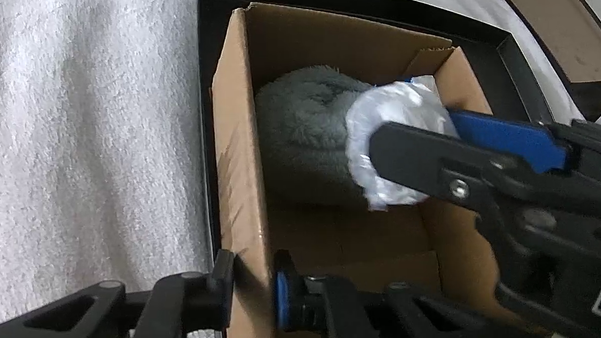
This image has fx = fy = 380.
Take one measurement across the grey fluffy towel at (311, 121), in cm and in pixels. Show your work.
Actual size ≈ 7.9 cm
Edge pixels: (307, 203), (314, 66)
Apparent size = sqrt((314 - 307)^2 + (203 - 66)^2) = 137 px
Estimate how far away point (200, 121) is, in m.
0.250
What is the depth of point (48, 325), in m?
0.074
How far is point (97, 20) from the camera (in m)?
0.295
